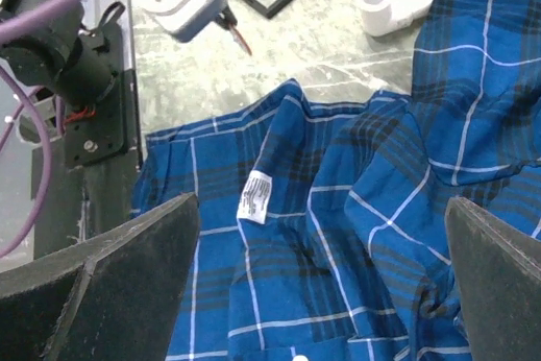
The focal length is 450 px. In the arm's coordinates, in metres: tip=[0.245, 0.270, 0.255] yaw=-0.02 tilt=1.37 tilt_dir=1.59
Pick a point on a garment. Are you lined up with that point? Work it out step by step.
Garment: at (321, 282)
Spot straight below the gripper: (387, 313)
Offset right in the image: about -0.055 m
Offset up in the image: about 0.028 m
Image right, in the arm's axes = (cos(yaw), sin(yaw)) = (cos(-0.02), sin(-0.02)) = (1.000, -0.020)
Image up, in the arm's axes = (-sin(yaw), cos(yaw)) = (0.020, 1.000)
Move = offset right * image right + offset up * image up = -0.055 * (1.000, -0.020) + 0.028 * (0.020, 1.000) = (-0.054, 0.029) m
Goal = tip + move = (0.245, 0.270) + (-0.054, 0.029) = (0.191, 0.299) m
Distance to move = sqrt((-0.054)^2 + 0.029^2) = 0.061 m
Lined up (within 0.02 m)? 0.061 >= 0.02, so no
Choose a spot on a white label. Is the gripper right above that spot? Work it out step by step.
White label: at (256, 189)
Spot straight below the gripper: (387, 313)
Offset right in the image: about -0.110 m
Offset up in the image: about 0.106 m
Image right, in the arm's axes = (cos(yaw), sin(yaw)) = (cos(-0.02), sin(-0.02)) = (1.000, -0.020)
Image up, in the arm's axes = (-sin(yaw), cos(yaw)) = (0.020, 1.000)
Move = offset right * image right + offset up * image up = -0.110 * (1.000, -0.020) + 0.106 * (0.020, 1.000) = (-0.108, 0.108) m
Goal = tip + move = (0.245, 0.270) + (-0.108, 0.108) = (0.137, 0.378) m
Distance to move = sqrt((-0.108)^2 + 0.108^2) = 0.153 m
Lined up (within 0.02 m)? 0.153 >= 0.02, so no
